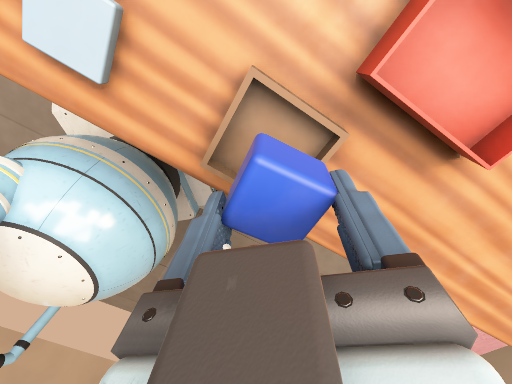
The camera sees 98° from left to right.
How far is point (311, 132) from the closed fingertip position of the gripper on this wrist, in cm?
10.2

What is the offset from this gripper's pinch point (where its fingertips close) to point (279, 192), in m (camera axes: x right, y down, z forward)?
(-0.002, -0.004, -0.034)

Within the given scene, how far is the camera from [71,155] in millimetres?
560

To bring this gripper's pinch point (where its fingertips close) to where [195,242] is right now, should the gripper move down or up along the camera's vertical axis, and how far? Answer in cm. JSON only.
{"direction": "down", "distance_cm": 2.2}

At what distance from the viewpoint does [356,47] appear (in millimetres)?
188

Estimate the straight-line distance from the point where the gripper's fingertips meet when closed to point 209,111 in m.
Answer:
0.12

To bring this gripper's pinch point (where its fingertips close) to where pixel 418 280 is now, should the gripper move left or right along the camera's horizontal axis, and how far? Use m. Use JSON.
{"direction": "right", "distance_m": 0.029}

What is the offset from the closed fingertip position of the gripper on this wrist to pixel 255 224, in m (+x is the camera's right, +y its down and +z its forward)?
(-0.016, 0.016, -0.020)

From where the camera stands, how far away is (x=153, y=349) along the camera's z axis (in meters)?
0.06

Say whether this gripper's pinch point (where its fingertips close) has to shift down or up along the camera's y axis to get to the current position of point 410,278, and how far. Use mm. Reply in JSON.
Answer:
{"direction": "down", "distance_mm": 20}

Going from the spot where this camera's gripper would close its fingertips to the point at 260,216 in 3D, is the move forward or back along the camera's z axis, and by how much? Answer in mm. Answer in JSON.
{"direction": "back", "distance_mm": 24}

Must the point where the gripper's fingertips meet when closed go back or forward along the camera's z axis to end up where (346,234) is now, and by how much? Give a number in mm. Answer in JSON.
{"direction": "back", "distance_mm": 37}

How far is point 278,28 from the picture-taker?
0.606 feet

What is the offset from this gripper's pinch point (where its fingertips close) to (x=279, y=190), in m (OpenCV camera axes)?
(-0.002, -0.005, -0.034)

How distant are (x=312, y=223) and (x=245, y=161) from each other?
0.184 ft

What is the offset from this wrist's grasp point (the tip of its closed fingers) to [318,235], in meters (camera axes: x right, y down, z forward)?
(0.069, 0.055, 0.143)

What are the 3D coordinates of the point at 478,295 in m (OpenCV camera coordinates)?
(0.343, 0.159, 0.341)

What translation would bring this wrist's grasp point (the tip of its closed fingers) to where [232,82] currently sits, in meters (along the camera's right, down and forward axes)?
(-0.038, -0.107, 0.051)

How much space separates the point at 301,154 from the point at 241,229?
0.06m

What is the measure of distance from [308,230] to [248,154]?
0.06m
